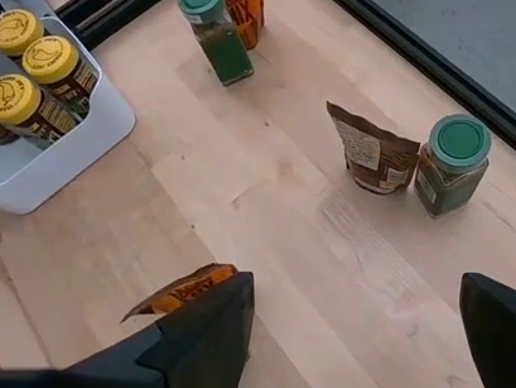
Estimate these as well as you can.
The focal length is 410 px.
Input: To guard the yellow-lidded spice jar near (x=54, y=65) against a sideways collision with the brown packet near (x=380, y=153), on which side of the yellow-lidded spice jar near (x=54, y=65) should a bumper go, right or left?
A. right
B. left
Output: A. right
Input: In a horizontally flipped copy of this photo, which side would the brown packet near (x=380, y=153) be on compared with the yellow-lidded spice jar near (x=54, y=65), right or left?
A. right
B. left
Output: B. left
